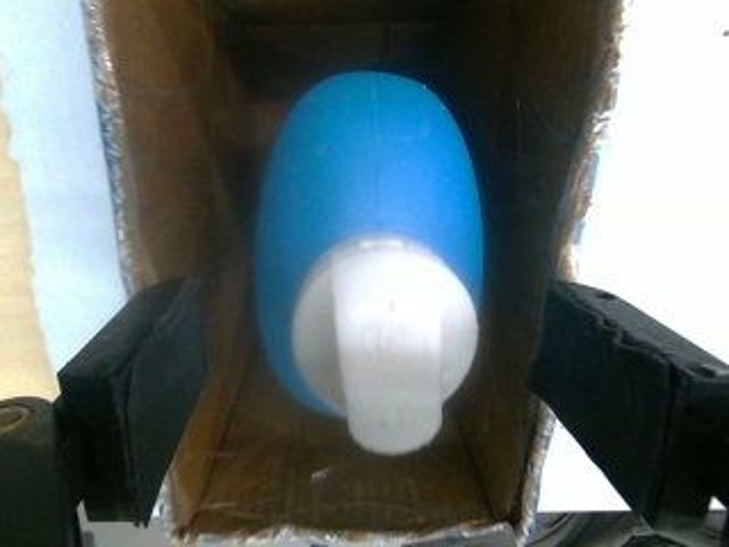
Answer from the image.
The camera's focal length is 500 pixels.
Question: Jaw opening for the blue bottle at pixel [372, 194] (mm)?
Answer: Roughly 51 mm.

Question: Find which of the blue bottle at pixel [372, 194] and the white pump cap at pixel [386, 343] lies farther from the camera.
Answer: The blue bottle.

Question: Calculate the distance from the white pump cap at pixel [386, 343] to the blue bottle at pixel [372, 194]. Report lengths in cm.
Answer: Roughly 3.5 cm.

